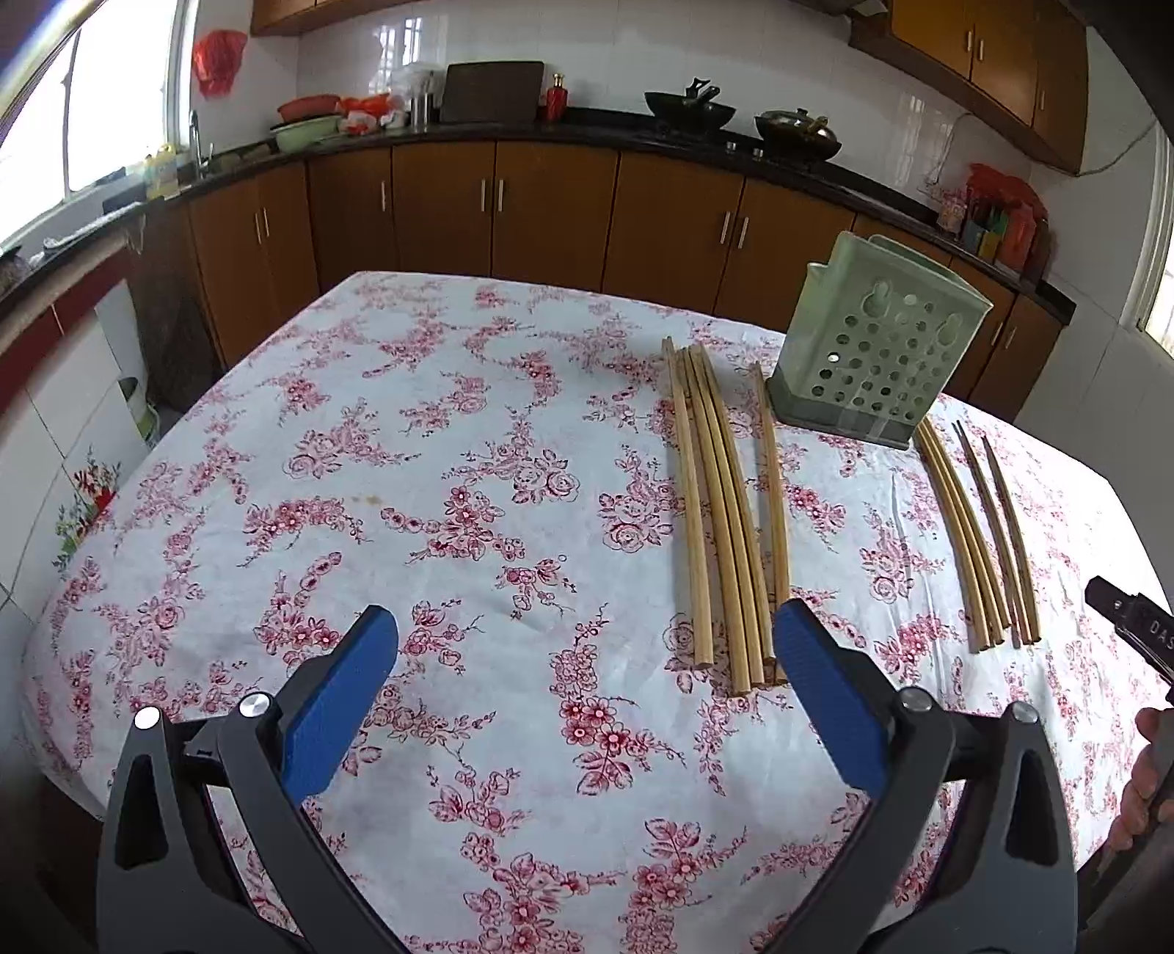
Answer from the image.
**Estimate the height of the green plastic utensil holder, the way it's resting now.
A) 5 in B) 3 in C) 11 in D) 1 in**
A)

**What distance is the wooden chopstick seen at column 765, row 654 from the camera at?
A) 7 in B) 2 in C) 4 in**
A)

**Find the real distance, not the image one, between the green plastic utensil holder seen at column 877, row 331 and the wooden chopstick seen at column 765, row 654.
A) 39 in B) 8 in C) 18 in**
B)

